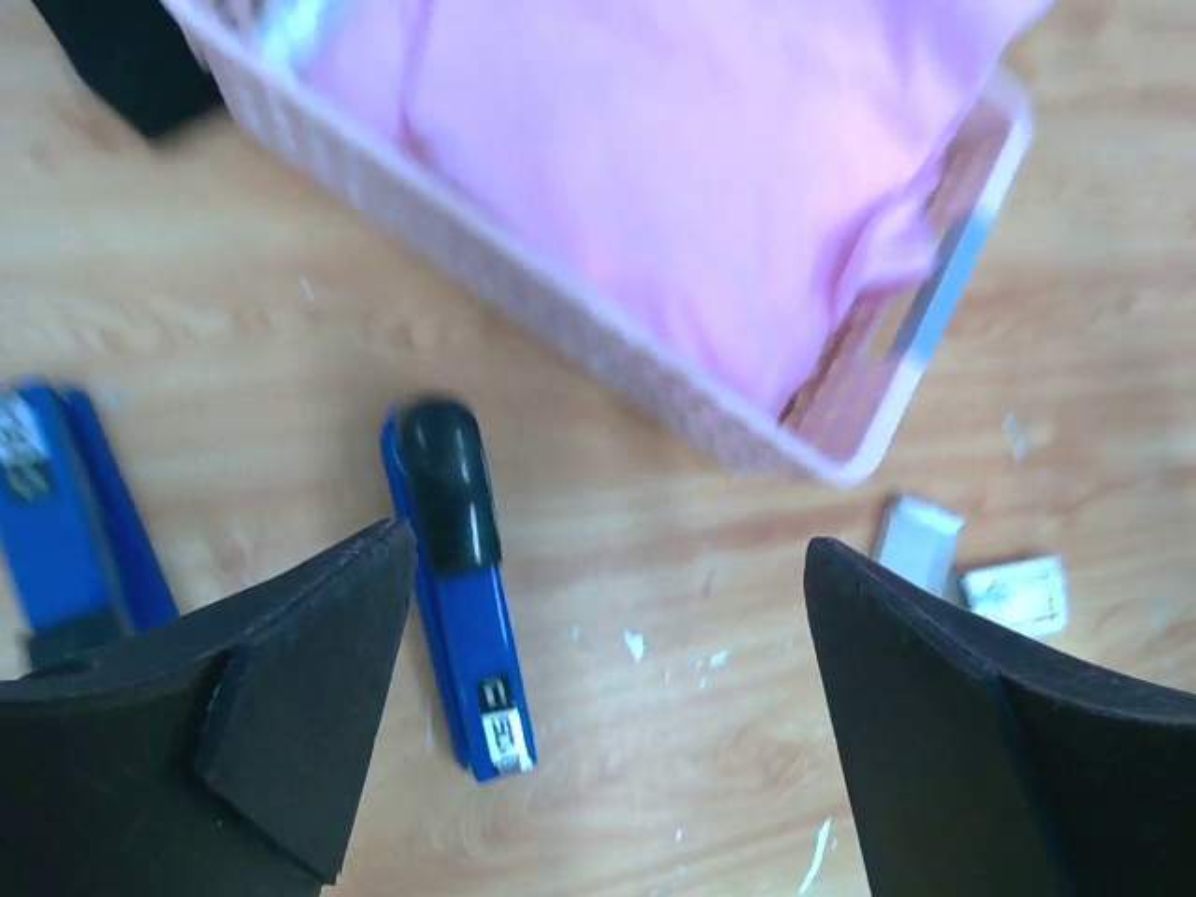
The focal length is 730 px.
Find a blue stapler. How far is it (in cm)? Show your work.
Location: (434, 456)
Opposite edges: (422, 400), (497, 776)
Apparent size = sqrt((497 - 422)**2 + (776 - 400)**2) = 383 px
True size ~ 14.1 cm
Distance = focal length * true size / apparent size = 730 * 14.1 / 383 = 26.9 cm
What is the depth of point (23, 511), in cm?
22.5
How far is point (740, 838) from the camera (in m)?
0.333
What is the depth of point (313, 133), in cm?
25.0
